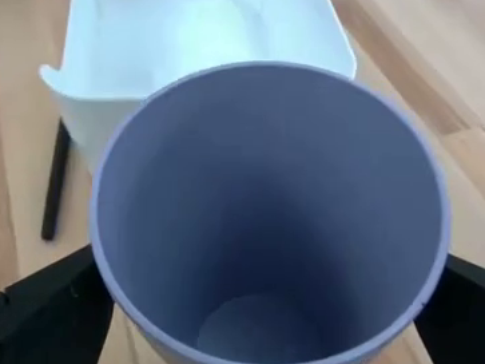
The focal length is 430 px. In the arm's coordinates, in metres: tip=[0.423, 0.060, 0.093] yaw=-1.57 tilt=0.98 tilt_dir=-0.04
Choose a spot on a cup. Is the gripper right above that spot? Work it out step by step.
Cup: pixel (267, 221)
Where the gripper would land: (235, 341)
Error right in the image ~ 0.008 m
Error up in the image ~ 0.028 m
Image right, in the arm's axes = (cos(yaw), sin(yaw)) = (cos(-1.57), sin(-1.57)) = (0.001, -1.000)
Image up, in the arm's axes = (-sin(yaw), cos(yaw)) = (1.000, 0.001)
Move = error right * image right + error up * image up = 0.008 * (0.001, -1.000) + 0.028 * (1.000, 0.001) = (0.028, -0.008) m
Goal = tip + move = (0.423, 0.060) + (0.028, -0.008) = (0.451, 0.052) m
Distance to move = sqrt(0.028**2 + (-0.008)**2) = 0.029 m
Lined up (within 0.02 m)? 0.029 >= 0.02, so no
